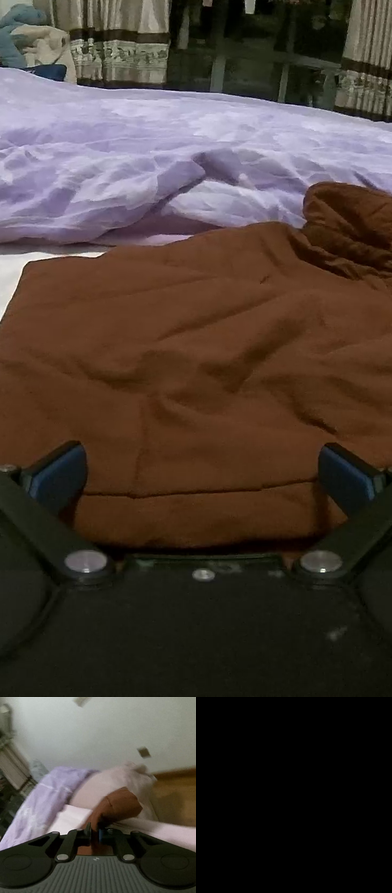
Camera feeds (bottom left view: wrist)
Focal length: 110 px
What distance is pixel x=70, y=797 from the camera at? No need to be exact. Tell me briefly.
About 46 centimeters from the camera.

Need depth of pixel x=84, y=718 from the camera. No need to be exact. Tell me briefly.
85 centimeters or so.

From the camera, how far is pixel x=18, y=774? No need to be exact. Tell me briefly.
Roughly 194 centimeters from the viewpoint.

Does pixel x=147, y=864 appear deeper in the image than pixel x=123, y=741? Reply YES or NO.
NO.

